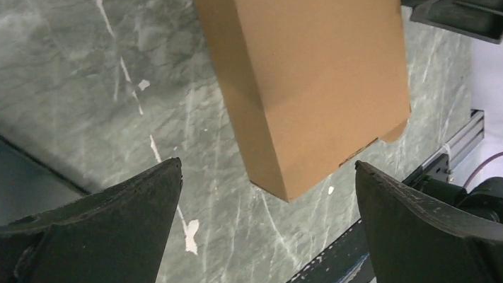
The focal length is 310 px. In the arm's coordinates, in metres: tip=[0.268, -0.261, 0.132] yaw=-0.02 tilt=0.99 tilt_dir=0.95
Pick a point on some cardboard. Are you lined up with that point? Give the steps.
Cardboard: pixel (300, 15)
Going straight down, the gripper lands at: (174, 138)
Offset right in the image ~ 0.068 m
Offset up in the image ~ 0.091 m
Image right, in the arm's axes = (cos(yaw), sin(yaw)) = (cos(-0.02), sin(-0.02)) = (1.000, -0.020)
Image up, in the arm's axes = (-sin(yaw), cos(yaw)) = (0.020, 1.000)
Move = offset right * image right + offset up * image up = 0.068 * (1.000, -0.020) + 0.091 * (0.020, 1.000) = (0.070, 0.090) m
Target = tip + move = (0.268, -0.261) + (0.070, 0.090) = (0.338, -0.171) m
Length of the move = sqrt(0.070**2 + 0.090**2) = 0.114 m
Lined up (within 0.02 m)? 0.114 >= 0.02, so no
